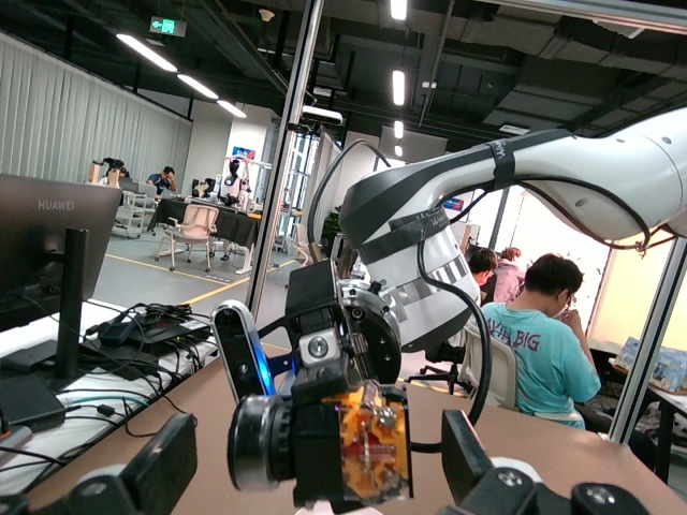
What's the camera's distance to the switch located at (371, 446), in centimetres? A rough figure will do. 22 centimeters
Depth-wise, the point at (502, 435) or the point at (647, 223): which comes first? the point at (647, 223)
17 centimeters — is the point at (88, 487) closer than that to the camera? yes
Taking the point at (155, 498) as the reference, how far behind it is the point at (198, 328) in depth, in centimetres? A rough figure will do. 114 centimeters
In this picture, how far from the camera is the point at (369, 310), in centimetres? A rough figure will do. 34 centimeters
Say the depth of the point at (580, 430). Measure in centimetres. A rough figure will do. 127 centimeters
